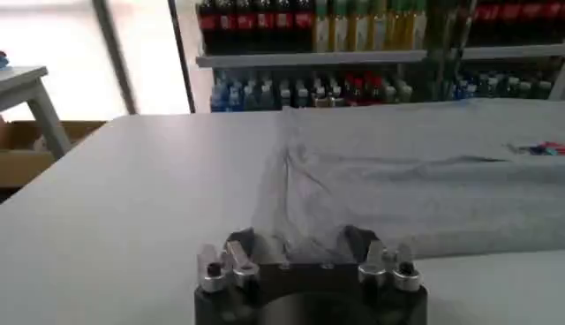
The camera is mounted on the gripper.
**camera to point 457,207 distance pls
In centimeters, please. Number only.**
24.5

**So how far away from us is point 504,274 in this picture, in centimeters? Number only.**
19.6

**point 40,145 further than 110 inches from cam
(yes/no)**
no

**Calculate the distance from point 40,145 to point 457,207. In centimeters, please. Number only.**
228.9

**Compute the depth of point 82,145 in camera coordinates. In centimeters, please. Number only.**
37.6

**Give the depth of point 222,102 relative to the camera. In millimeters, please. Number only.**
1227

